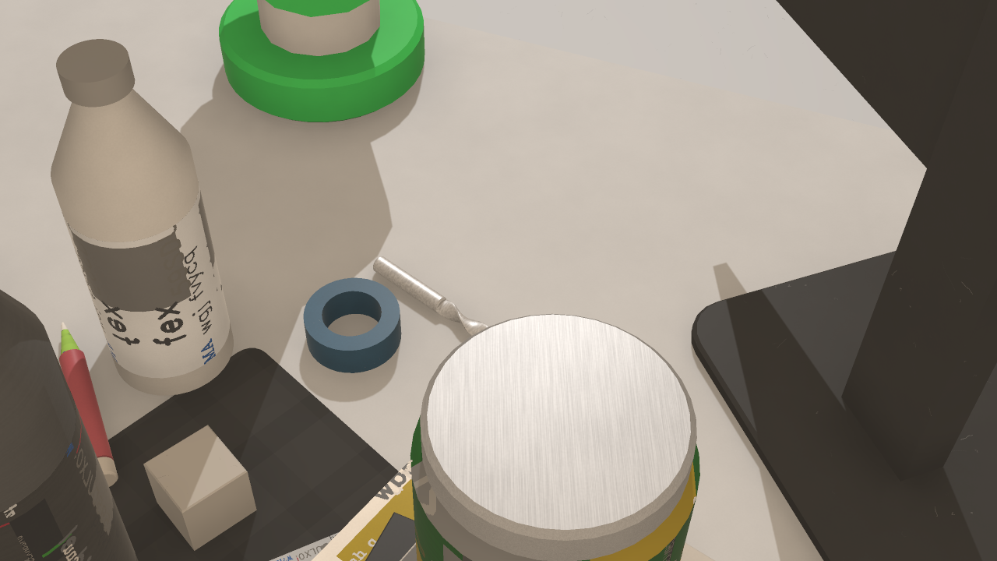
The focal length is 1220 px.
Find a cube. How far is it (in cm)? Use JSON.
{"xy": [201, 487], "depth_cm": 55.8}
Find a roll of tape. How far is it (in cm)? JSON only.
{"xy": [352, 347], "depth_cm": 63.8}
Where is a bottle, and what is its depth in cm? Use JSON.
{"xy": [139, 227], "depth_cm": 54.7}
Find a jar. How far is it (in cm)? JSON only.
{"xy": [554, 448], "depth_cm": 33.4}
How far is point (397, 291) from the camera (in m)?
0.69
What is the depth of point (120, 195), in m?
0.54
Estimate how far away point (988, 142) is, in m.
0.47
